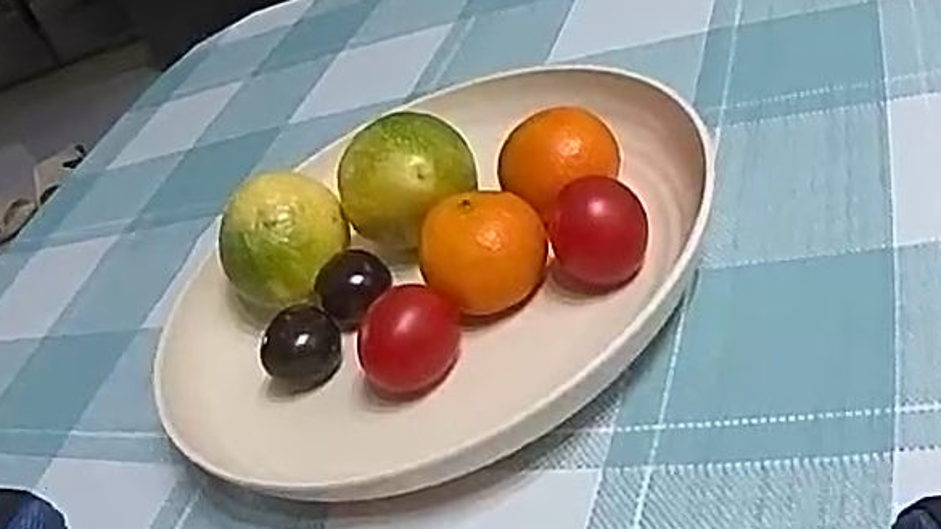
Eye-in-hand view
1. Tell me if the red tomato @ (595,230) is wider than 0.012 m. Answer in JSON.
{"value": true}
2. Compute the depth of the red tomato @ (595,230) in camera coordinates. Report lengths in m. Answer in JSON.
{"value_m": 0.281}
